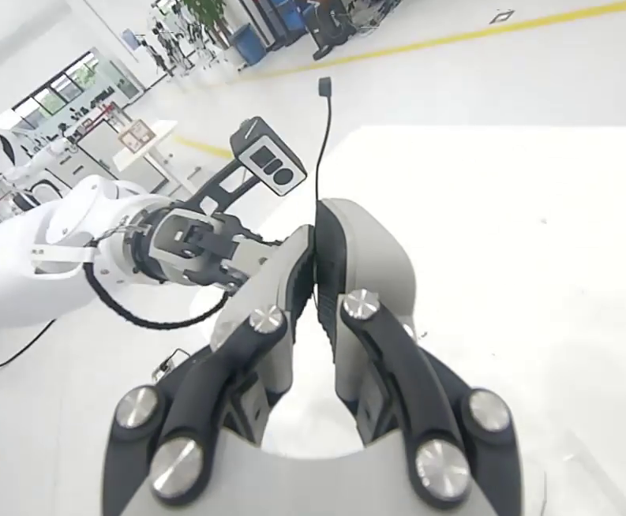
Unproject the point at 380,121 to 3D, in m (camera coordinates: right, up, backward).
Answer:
(0.449, 0.914, -2.230)

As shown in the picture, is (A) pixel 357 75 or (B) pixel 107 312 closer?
(B) pixel 107 312

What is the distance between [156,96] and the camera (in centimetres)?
583.5

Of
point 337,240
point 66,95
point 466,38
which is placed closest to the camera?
point 337,240

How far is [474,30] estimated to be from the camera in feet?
7.471

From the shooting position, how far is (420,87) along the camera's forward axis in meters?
2.207

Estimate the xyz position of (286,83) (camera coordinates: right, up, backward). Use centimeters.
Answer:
(-29.5, 194.1, -367.6)

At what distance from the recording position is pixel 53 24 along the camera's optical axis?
17.412 ft

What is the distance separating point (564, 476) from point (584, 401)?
0.207 feet

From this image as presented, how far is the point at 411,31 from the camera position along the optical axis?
2817mm

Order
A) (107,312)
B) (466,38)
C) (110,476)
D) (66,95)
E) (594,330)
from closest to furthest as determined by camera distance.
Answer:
(110,476) < (594,330) < (466,38) < (107,312) < (66,95)

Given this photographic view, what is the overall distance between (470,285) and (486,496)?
407mm

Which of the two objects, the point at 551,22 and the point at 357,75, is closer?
the point at 551,22

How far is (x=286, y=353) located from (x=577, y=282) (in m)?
0.397

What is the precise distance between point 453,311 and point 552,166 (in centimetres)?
24.8

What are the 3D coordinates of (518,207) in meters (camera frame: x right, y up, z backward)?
(0.272, 0.068, -0.456)

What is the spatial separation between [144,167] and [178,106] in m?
2.495

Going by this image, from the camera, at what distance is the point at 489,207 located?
1.591 feet

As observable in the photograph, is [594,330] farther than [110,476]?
Yes

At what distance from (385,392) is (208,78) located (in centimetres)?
668.5

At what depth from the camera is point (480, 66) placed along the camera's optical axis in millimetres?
1997

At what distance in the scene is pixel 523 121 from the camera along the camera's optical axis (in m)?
1.566

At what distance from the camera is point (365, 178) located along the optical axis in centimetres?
68.6
